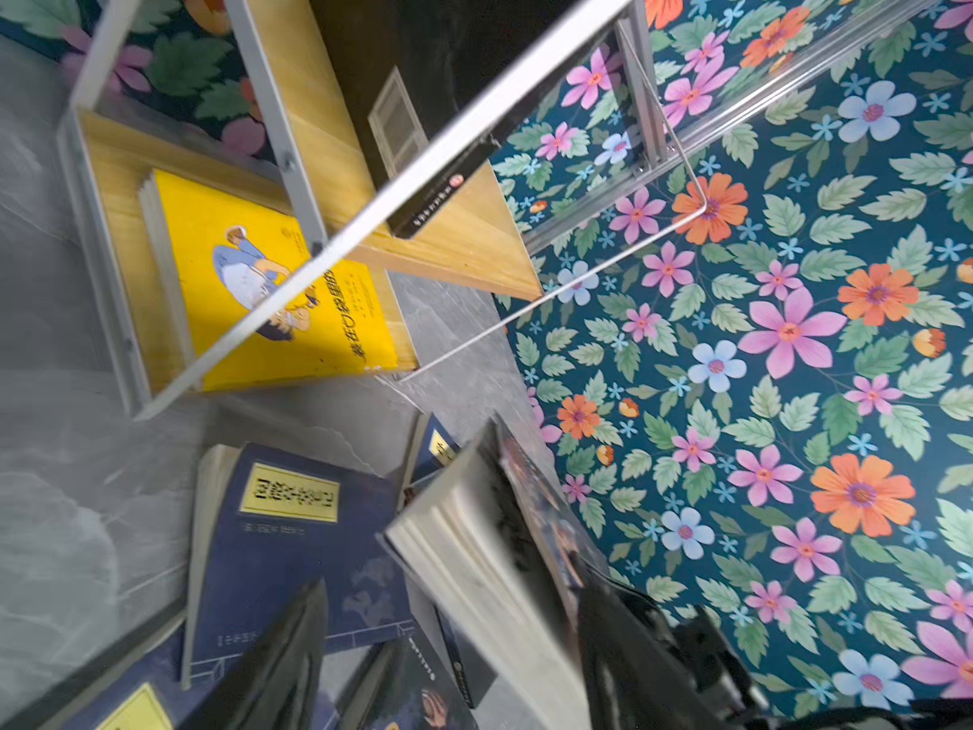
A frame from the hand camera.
Q1. Should the yellow label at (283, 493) go left or right if it is to be horizontally centred in this photo?
A1. right

Q2. From the gripper's fingertips, is the yellow book at most 100 millimeters away in a straight line? Write 1 for yes and 0 for no.
A2. 0

Q3. If we drive the gripper forward 400 millimeters, do the fingertips go past the point where they'd be even with the yellow label? Write 1 for yes and 0 for no.
A3. 1

Q4. vertically in the picture, does the yellow label go down or up to reach the yellow book?
A4. up

